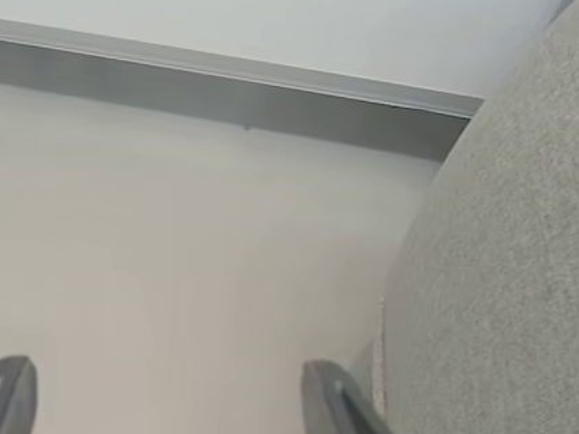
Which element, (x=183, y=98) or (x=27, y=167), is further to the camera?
(x=183, y=98)

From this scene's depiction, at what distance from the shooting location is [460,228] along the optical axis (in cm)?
29.2

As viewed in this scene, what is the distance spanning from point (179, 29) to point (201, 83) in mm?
103

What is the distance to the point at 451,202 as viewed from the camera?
12.33 inches

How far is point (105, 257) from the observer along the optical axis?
0.51m

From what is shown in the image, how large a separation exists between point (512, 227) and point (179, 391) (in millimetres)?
268

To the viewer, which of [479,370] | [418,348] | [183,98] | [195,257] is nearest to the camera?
[479,370]

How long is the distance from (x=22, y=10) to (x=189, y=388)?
36.2cm

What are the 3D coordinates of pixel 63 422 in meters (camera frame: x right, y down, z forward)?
(-0.144, 0.132, 0.406)

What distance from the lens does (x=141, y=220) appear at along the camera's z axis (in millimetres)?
544

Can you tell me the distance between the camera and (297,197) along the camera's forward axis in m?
0.60

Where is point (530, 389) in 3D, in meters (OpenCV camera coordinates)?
(0.068, 0.050, 0.204)

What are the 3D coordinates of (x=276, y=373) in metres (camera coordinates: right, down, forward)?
(-0.008, 0.110, 0.470)

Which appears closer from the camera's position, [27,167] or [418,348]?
[418,348]

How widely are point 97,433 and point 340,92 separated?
0.36m

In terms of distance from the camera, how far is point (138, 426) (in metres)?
0.42

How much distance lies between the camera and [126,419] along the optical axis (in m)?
0.42

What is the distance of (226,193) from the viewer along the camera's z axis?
1.921 feet

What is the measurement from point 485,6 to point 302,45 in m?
0.14

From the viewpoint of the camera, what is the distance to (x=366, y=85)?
24.33 inches

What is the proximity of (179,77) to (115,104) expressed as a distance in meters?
0.08

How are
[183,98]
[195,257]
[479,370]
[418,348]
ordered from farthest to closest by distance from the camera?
[183,98] → [195,257] → [418,348] → [479,370]
